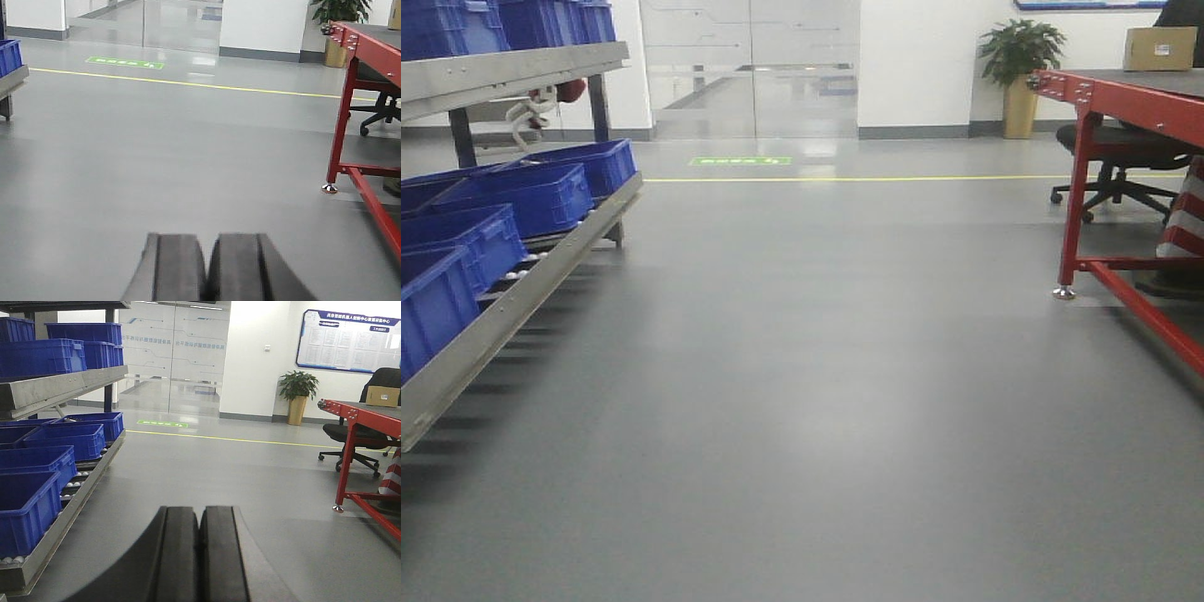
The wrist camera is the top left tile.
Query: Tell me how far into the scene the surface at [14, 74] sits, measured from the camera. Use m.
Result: 2.530 metres.
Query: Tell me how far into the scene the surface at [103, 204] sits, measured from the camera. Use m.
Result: 2.005 metres.
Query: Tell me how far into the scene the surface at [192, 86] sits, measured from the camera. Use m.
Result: 3.989 metres.
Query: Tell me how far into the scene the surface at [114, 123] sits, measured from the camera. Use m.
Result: 2.996 metres.
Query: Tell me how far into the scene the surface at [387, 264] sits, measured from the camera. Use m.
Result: 1.569 metres.
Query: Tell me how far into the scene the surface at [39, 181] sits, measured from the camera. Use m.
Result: 2.163 metres.
